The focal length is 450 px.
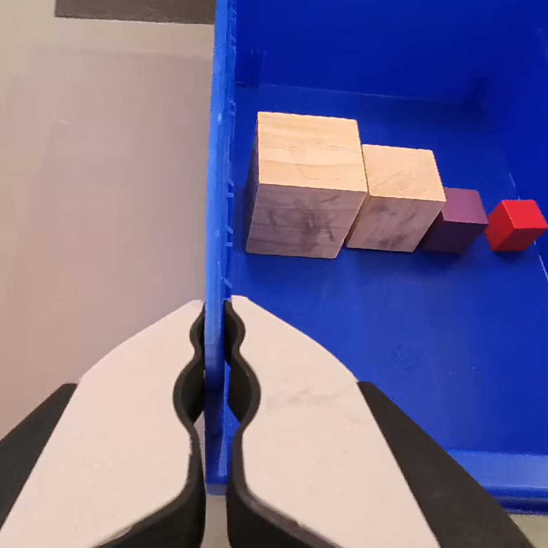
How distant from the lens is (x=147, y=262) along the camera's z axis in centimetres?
24.4

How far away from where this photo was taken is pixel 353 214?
0.771ft

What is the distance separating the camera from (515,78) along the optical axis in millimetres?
341

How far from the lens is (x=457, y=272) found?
0.274 metres

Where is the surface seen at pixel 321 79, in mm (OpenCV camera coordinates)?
(29, -130, 347)

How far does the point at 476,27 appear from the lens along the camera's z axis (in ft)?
1.087

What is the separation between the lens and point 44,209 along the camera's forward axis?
25.2 centimetres

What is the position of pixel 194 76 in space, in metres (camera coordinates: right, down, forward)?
(-0.060, -0.135, 0.342)

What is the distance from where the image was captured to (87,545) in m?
0.055

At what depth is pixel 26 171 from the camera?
10.46 inches

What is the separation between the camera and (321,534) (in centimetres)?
6.1

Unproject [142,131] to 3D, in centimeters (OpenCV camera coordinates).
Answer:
(-8.7, -8.9, 30.2)
